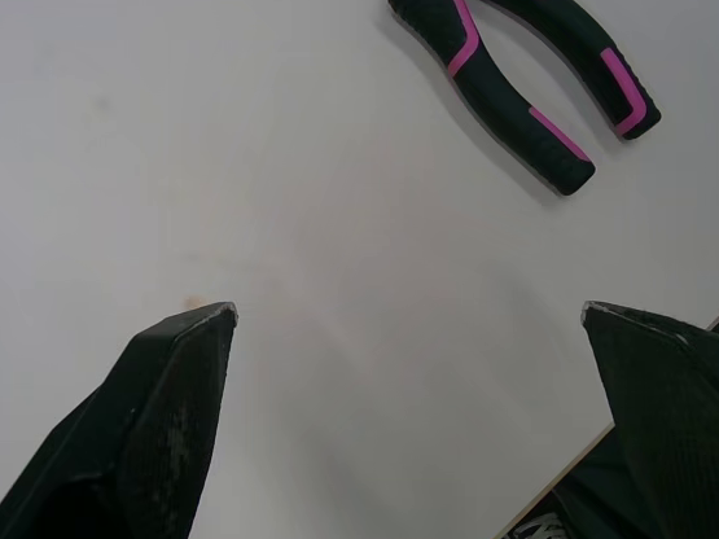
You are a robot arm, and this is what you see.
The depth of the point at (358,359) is 16.5cm.
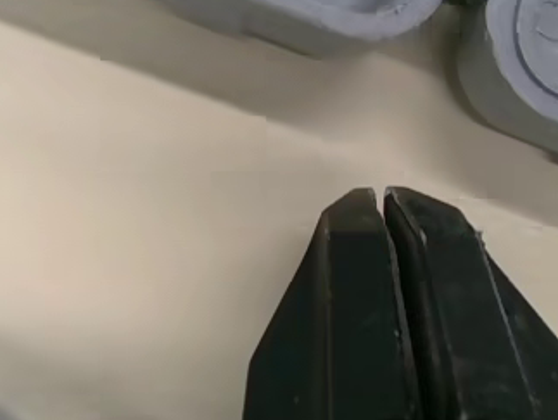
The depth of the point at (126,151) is 11.3cm.
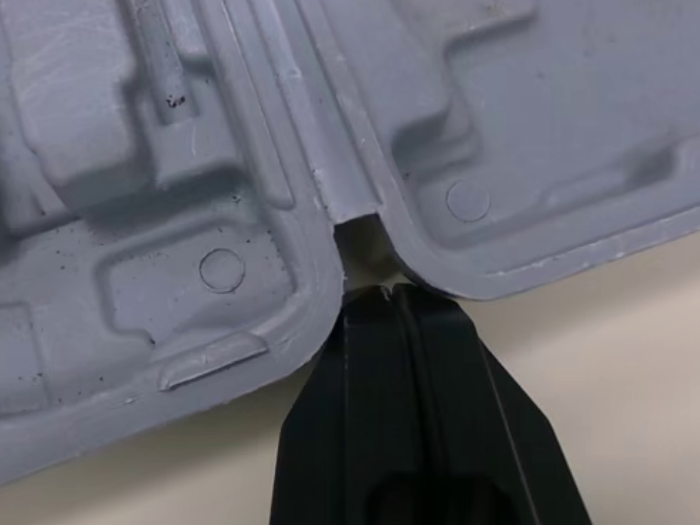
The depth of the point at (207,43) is 9.2cm.
